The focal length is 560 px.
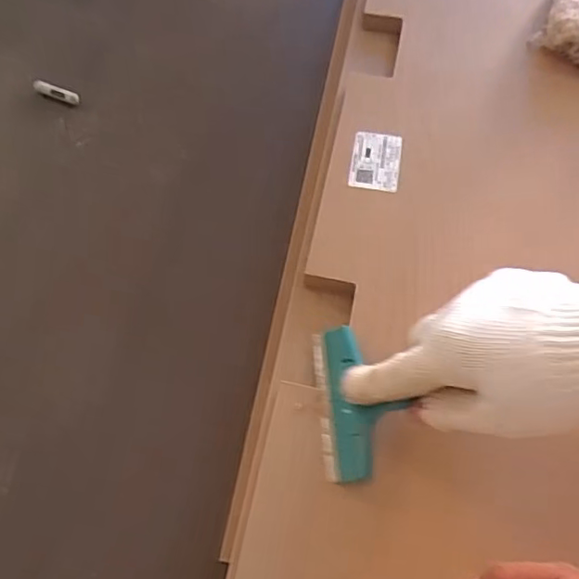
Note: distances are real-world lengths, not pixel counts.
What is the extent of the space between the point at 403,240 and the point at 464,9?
0.269 meters

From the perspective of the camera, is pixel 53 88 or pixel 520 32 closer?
pixel 520 32

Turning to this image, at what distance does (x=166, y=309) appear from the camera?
575 mm

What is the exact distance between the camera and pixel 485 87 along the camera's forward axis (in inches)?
20.17

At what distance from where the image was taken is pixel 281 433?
0.371m

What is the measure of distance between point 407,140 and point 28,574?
18.66 inches

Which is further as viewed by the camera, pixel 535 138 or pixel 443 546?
pixel 535 138

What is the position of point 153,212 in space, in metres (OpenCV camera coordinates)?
(-0.146, -0.082, 0.597)

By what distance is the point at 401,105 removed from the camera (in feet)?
1.641

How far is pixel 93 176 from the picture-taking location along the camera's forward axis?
0.601 metres

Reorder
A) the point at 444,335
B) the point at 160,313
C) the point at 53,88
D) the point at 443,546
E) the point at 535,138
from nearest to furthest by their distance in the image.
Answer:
the point at 444,335, the point at 443,546, the point at 535,138, the point at 160,313, the point at 53,88

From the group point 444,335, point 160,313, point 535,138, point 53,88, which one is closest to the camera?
point 444,335

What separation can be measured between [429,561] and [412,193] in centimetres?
27.2

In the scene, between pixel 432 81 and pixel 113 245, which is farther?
pixel 113 245

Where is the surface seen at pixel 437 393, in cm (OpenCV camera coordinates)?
(8.5, 6.0, 32.0)

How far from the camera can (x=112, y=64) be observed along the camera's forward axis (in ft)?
2.078

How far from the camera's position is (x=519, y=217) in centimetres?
45.4

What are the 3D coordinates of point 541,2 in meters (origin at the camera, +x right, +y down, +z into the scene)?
(0.248, -0.282, 0.548)

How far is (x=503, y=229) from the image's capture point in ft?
1.475

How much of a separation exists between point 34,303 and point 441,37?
18.69 inches

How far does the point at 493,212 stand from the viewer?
0.456 m

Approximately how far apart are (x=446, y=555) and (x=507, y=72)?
418 millimetres

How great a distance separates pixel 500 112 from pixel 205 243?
318mm
